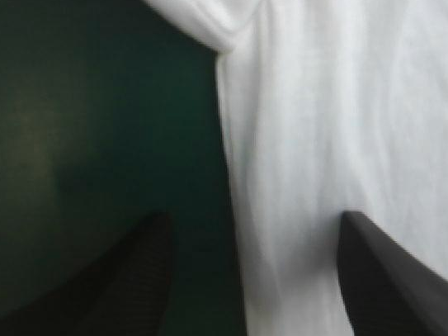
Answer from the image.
Say someone nudges the T-shirt seen at [369, 69] straight toward the middle of the picture. Would it slide right or left? Answer: left
Which way should the camera pan to bring the T-shirt seen at [369, 69] to the centre of the view, right or left? Answer: right
